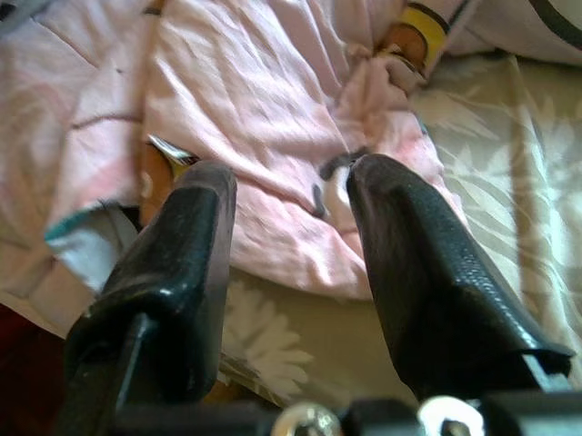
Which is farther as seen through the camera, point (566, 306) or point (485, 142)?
point (485, 142)

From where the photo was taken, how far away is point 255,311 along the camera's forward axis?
8.79 inches

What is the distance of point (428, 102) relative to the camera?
267 millimetres

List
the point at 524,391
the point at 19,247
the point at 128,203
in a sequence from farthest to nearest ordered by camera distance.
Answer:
the point at 19,247
the point at 128,203
the point at 524,391

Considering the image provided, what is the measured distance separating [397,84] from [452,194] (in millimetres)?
89

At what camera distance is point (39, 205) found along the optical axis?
0.224 m

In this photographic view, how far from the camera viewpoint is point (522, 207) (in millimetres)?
228

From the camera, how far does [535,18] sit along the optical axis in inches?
10.24

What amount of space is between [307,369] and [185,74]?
183 millimetres

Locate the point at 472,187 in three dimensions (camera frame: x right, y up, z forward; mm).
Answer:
(120, 18, 236)

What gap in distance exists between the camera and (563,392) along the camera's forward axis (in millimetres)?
55

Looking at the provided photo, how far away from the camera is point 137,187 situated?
0.187 metres

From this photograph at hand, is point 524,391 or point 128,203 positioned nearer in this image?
point 524,391

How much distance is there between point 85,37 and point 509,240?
33.0 centimetres

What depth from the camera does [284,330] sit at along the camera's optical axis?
0.220 m

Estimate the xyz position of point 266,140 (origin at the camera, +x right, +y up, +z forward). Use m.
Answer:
(-0.012, 0.041, 0.200)

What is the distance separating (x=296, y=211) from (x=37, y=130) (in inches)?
7.14

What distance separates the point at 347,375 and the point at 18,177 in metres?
0.241

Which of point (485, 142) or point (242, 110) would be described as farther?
point (485, 142)

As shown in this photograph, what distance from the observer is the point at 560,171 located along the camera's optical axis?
0.239 m

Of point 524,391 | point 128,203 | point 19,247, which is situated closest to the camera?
point 524,391

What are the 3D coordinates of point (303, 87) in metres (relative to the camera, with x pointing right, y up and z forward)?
(0.009, 0.079, 0.225)

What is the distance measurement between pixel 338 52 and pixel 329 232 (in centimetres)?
12.9
